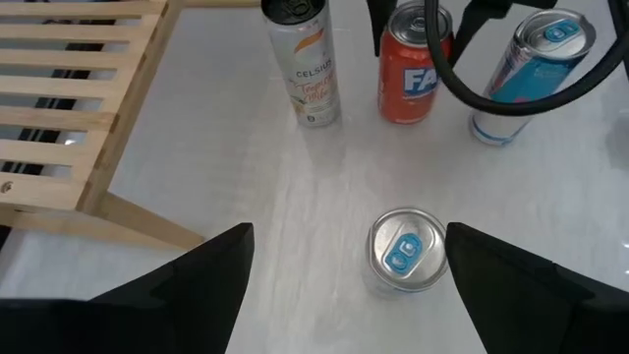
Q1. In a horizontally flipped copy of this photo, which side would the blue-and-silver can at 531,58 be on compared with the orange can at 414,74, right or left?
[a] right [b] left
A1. [b]

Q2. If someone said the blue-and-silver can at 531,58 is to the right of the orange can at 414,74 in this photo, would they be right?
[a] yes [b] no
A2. [a]

